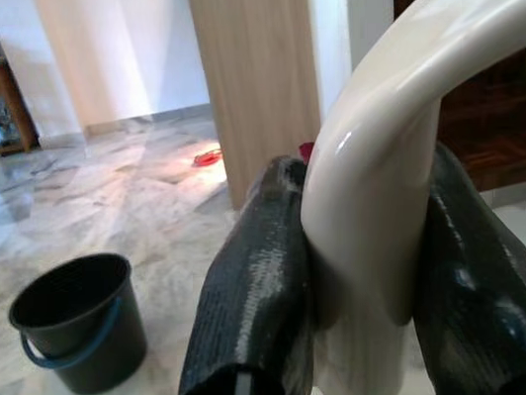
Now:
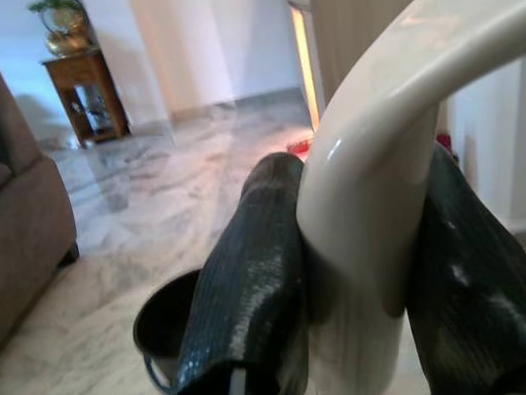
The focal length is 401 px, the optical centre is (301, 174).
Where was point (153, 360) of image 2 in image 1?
[28, 337]
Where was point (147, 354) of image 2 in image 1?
[23, 332]
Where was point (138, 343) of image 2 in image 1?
[14, 320]
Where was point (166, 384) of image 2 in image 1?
[41, 357]
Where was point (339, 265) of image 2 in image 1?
on the gripper
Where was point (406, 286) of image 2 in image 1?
on the gripper
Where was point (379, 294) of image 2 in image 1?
on the gripper
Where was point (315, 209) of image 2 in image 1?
on the gripper
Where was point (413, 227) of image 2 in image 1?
on the gripper
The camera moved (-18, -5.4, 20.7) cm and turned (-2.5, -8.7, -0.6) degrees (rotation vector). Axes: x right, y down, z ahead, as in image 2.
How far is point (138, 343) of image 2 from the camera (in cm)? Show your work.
In image 1: (14, 320)
Lens distortion: small
Corrected for the turn = (14, 320) rotated by (2.5, 8.7, 0.6) degrees = (100, 286)
Shift in y = 286 - 343 = -57 px
Pixels from centre = 286 - 174 = 112 px
Depth = (focal length × move down - pixels from centre × move ahead) / shift = (401 × (-5.4) - 112 × 20.7) / (-57) = (-2165.4 - 2318.4) / (-57) = -4483.8 / (-57) = 78.7 cm
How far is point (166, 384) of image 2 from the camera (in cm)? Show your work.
In image 1: (41, 357)
Lens distortion: small
Corrected for the turn = (41, 357) rotated by (2.5, 8.7, 0.6) degrees = (122, 321)
Shift in y = 321 - 384 = -63 px
Pixels from centre = 321 - 174 = 147 px
Depth = (focal length × move down - pixels from centre × move ahead) / shift = (401 × (-5.4) - 147 × 20.7) / (-63) = (-2165.4 - 3042.9) / (-63) = -5208.3 / (-63) = 82.7 cm
